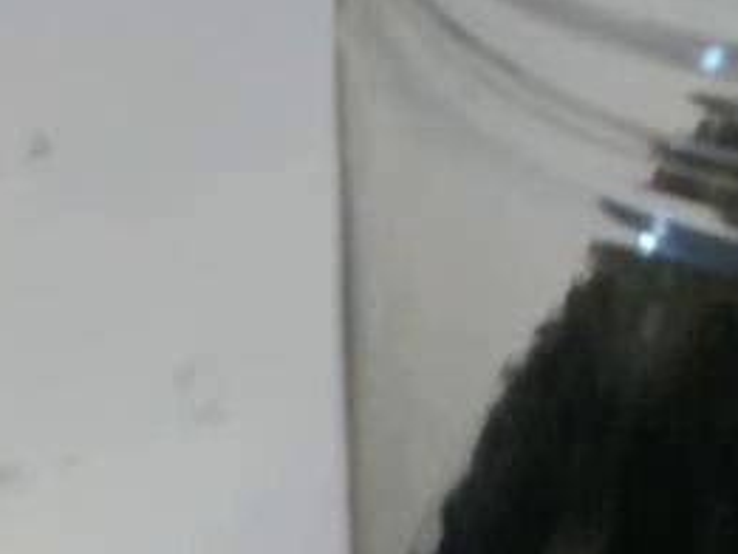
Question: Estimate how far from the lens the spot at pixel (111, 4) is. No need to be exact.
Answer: About 63 centimetres from the camera.

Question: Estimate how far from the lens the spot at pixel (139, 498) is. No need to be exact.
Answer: About 51 centimetres from the camera.

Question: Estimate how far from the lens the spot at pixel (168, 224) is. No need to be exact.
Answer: About 56 centimetres from the camera.

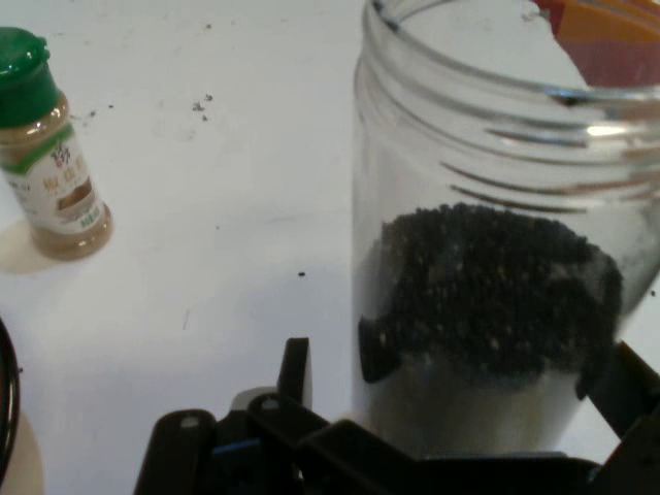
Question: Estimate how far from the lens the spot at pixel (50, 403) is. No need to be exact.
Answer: About 25 centimetres from the camera.

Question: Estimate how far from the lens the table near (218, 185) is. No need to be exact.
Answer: About 33 centimetres from the camera.

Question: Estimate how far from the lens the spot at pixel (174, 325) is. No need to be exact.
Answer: About 28 centimetres from the camera.

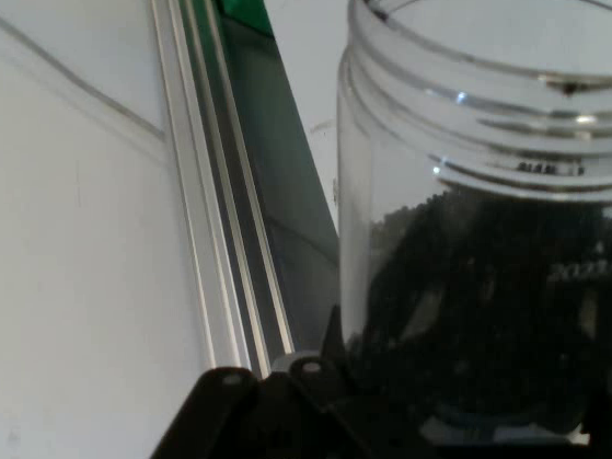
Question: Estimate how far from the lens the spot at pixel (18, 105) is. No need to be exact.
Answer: About 61 centimetres from the camera.

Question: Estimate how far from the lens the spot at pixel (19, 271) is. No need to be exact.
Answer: About 52 centimetres from the camera.

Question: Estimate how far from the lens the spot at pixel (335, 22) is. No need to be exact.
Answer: About 49 centimetres from the camera.

